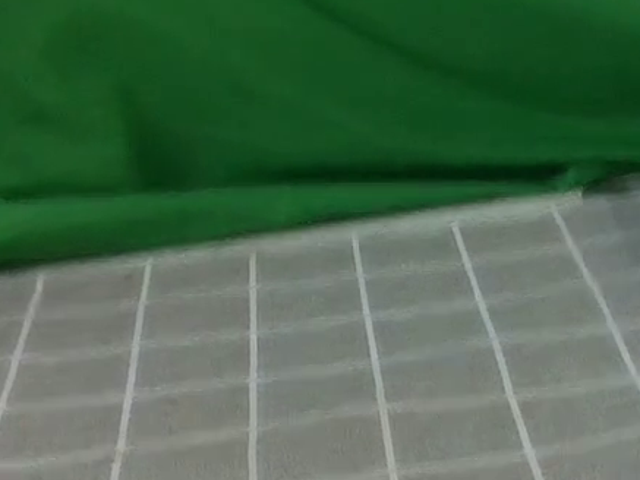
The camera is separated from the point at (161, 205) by 25 in.
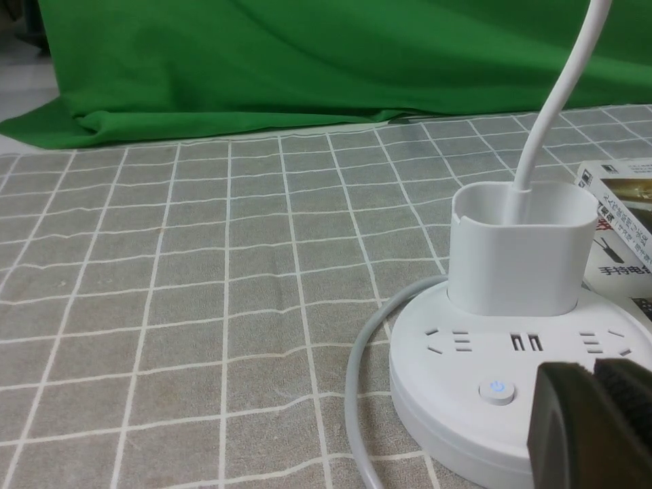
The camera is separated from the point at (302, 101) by 24 in.
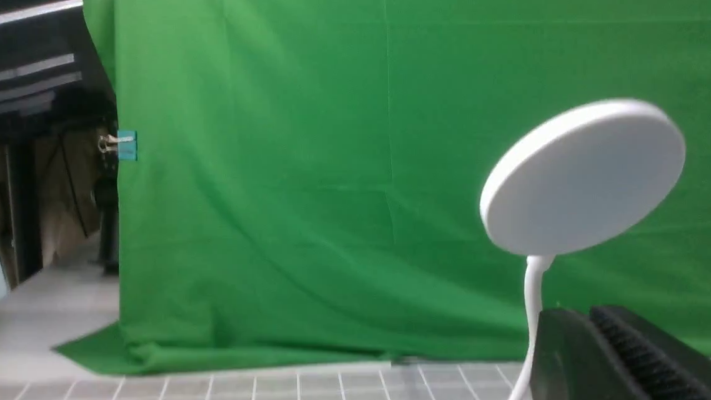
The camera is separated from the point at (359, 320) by 26 in.
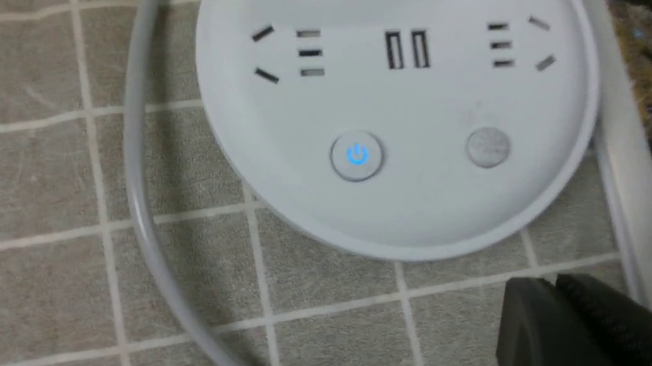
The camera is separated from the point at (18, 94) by 8 in.
